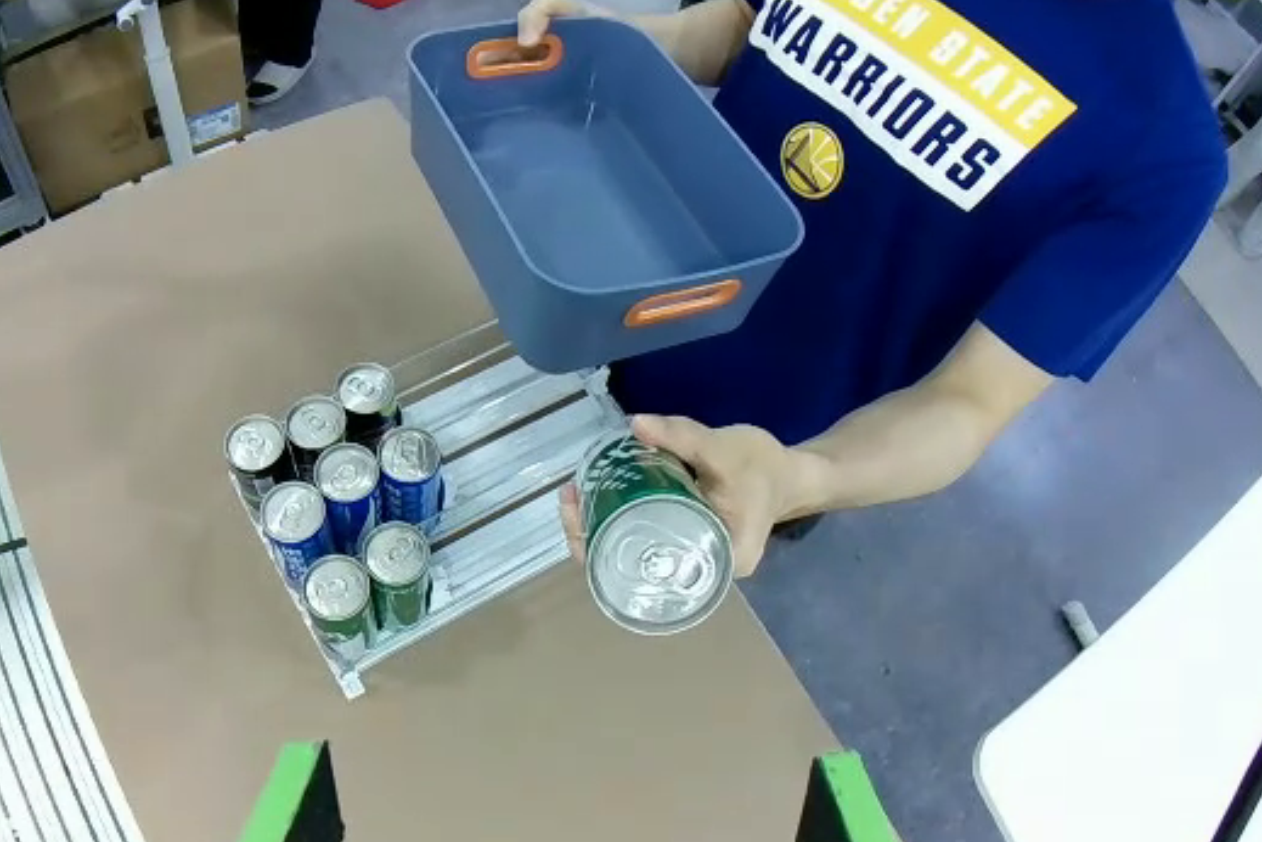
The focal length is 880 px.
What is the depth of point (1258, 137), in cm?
233.4
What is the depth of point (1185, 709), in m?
0.867
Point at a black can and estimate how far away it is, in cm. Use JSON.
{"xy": [365, 388], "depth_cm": 72.8}
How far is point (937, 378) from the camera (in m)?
0.634
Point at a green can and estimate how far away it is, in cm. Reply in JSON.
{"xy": [397, 553], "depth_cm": 65.8}
